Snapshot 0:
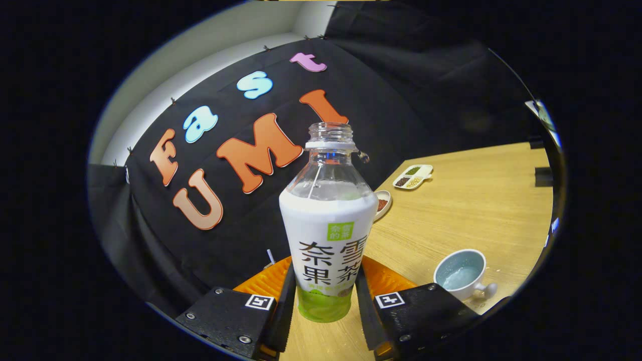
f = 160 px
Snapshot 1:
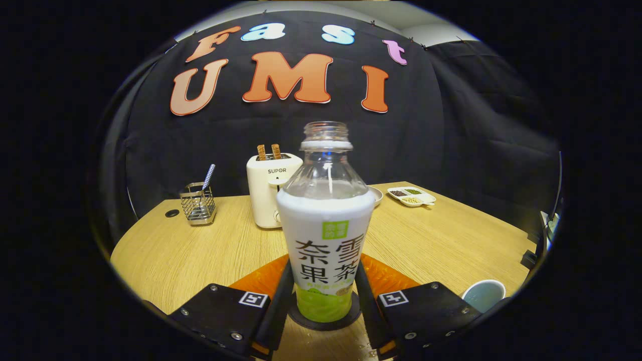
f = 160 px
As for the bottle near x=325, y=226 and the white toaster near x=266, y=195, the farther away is the white toaster.
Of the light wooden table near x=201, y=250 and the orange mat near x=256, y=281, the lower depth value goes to the orange mat.
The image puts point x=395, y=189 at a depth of 570 mm.
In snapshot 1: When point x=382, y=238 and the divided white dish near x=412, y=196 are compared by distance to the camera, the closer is point x=382, y=238.
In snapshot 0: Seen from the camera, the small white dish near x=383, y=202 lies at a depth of 574 mm.
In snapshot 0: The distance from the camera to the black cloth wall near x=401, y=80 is 818 mm.
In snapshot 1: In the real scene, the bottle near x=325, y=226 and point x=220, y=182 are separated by 617 mm, point to point.
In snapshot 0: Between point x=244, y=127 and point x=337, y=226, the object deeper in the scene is point x=244, y=127.
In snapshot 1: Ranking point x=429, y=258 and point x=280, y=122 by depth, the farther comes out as point x=280, y=122.
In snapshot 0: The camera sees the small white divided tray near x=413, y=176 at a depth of 591 mm.
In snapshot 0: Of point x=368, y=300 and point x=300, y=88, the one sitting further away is point x=300, y=88.
